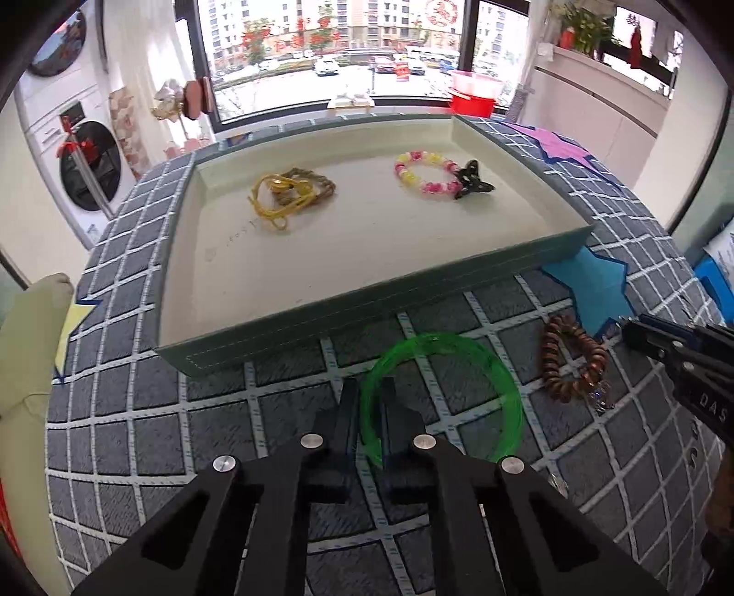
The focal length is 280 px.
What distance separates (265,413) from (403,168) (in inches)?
8.38

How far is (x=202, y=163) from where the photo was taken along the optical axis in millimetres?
211

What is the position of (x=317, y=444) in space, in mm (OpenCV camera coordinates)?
(-15, 38, 76)

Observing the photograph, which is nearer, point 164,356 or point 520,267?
point 164,356

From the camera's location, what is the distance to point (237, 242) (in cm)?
18.2

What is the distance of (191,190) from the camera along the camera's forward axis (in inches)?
7.59

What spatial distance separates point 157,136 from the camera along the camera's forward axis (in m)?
1.08

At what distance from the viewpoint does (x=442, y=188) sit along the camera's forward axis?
207 millimetres

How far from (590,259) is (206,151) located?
17.99 inches

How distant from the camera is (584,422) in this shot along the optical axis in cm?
11.4

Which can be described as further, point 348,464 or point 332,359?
point 332,359

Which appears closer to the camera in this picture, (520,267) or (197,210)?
(520,267)

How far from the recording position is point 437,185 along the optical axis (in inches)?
8.10

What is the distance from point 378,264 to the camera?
0.17 metres

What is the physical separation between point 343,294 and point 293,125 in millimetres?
320

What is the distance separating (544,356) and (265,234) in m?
0.19

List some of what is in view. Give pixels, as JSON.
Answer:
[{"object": "green bangle", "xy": [459, 367]}]

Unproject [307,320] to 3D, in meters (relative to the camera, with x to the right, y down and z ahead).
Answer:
(-0.028, 0.003, 0.123)
